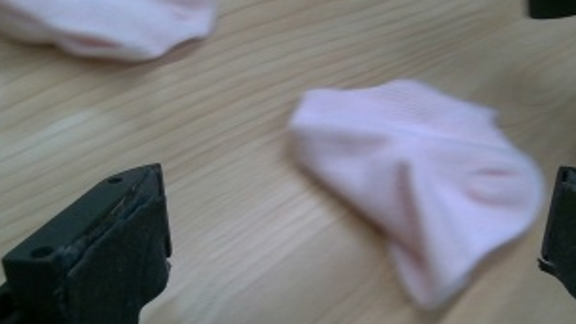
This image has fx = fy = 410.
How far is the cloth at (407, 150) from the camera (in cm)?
16.8
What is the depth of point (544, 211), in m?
0.176
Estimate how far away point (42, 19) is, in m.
0.146
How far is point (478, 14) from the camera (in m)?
0.270
